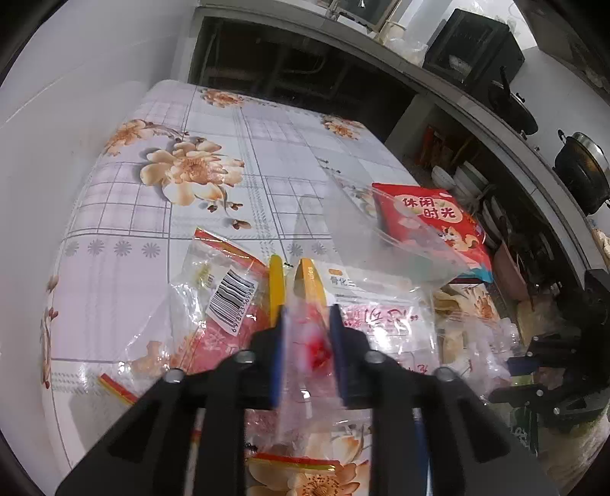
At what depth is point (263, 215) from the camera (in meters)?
0.219

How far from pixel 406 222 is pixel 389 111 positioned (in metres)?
1.152

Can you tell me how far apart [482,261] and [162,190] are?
34.7 centimetres

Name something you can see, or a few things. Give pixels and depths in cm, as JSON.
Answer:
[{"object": "worktop", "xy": [214, 125], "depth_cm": 28.8}]

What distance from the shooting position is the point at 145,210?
0.162m

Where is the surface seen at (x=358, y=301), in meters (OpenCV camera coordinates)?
(0.035, 0.030, 0.152)

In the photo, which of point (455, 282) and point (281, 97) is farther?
point (281, 97)

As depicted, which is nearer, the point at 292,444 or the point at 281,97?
the point at 292,444

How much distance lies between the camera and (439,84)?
24.39 inches

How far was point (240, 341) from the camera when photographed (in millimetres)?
136

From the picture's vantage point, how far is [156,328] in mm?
122

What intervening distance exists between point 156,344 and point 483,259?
324 mm

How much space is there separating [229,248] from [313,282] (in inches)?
2.62

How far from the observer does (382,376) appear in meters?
0.067

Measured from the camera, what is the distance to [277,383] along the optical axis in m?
0.071

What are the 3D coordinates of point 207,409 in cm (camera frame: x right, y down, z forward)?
(-2.8, 4.3, 5.3)

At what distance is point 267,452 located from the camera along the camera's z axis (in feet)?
0.348

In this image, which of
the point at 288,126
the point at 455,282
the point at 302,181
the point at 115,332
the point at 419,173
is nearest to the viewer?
the point at 115,332
